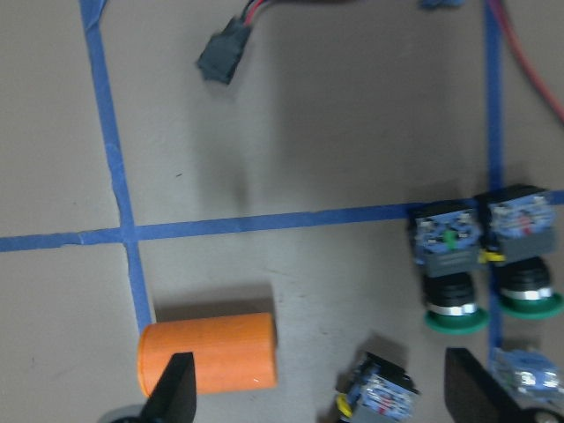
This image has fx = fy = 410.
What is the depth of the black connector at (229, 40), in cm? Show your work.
True size ≈ 3.8 cm
Edge pixels: (210, 79), (240, 19)
Size in pixels = sqrt((240 - 210)^2 + (79 - 19)^2) = 67 px
Depth = focal length * true size / size in pixels = 410 * 3.8 / 67 = 23.3 cm
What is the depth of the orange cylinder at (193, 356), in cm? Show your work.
True size ≈ 8.1 cm
Edge pixels: (137, 362), (274, 349)
Size in pixels = sqrt((274 - 137)^2 + (362 - 349)^2) = 138 px
Depth = focal length * true size / size in pixels = 410 * 8.1 / 138 = 24.1 cm
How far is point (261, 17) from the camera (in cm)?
24.3
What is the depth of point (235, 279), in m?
0.278
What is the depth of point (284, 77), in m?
0.251
